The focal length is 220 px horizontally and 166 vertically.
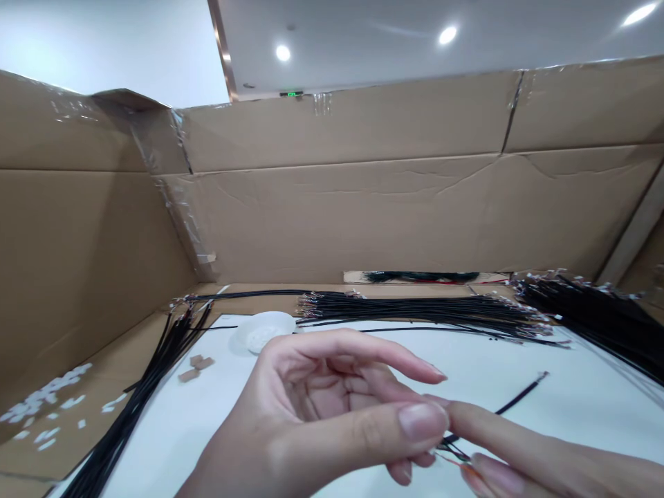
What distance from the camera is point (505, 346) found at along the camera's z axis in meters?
0.433

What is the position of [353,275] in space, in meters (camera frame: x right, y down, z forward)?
(0.069, 0.116, 0.740)

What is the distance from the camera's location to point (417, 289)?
0.649 metres

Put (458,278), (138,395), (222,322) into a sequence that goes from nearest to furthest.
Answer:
(138,395), (222,322), (458,278)

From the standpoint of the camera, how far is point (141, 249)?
53.9 cm

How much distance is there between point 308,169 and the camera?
527mm

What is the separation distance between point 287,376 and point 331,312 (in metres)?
0.451

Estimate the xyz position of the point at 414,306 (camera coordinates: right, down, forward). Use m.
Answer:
(0.199, 0.183, 0.549)

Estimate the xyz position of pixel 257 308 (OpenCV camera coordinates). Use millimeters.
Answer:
(-190, 204, 569)

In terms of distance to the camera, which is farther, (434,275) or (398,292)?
(434,275)

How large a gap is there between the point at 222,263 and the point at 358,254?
1.397 ft

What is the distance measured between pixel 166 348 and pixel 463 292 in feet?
2.370

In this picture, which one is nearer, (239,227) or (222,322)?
(222,322)

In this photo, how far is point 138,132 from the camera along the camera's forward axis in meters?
0.523

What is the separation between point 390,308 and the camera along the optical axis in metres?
0.546

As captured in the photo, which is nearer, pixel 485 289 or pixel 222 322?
pixel 222 322

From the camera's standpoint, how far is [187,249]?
70.6 cm

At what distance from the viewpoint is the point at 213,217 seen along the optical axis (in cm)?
60.8

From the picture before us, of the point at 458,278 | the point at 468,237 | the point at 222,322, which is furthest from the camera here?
the point at 458,278

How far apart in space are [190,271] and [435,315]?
2.422 ft

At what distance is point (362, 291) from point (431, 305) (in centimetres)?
18.0

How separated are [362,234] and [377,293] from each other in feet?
0.735

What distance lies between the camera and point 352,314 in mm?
539
